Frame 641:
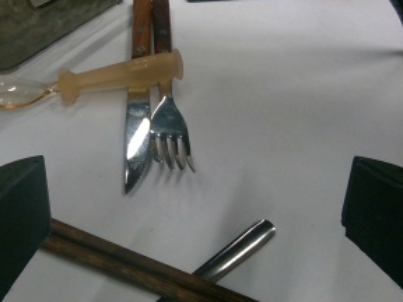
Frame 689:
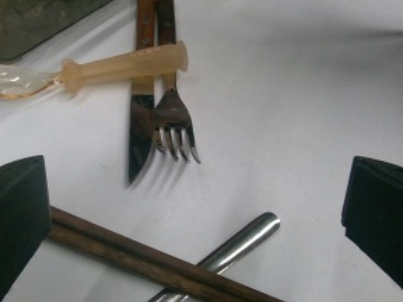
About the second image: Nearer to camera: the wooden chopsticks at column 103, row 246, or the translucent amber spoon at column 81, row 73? the wooden chopsticks
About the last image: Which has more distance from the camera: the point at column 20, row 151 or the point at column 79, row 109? the point at column 79, row 109
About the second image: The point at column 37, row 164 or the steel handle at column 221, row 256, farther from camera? the steel handle at column 221, row 256
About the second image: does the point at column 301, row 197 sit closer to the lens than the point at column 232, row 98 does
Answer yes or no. yes
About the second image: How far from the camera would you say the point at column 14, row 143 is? 151 mm
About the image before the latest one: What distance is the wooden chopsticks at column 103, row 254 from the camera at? 127 mm
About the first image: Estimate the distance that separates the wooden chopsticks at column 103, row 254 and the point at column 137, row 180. 43 mm
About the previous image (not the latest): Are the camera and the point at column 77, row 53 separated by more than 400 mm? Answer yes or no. no
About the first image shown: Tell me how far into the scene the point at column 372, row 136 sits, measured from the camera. 220 mm
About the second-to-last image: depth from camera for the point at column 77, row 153 161 mm
